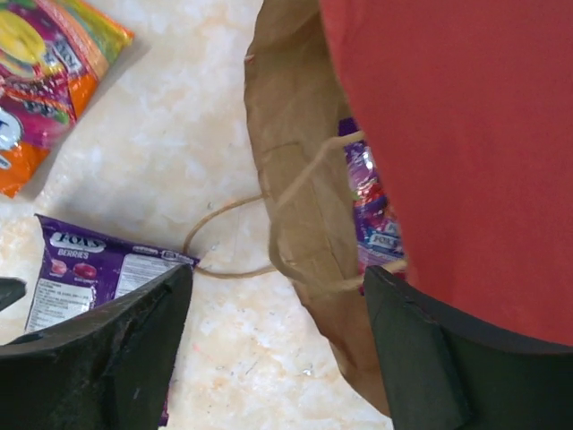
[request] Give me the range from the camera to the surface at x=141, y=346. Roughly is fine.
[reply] 9 centimeters
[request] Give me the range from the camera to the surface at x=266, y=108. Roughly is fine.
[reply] 32 centimeters
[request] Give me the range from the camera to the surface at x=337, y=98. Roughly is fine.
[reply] 35 centimeters
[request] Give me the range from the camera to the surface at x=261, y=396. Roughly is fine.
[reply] 34 centimeters
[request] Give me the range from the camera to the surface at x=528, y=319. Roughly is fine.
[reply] 23 centimeters
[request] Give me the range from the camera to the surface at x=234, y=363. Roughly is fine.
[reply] 34 centimeters
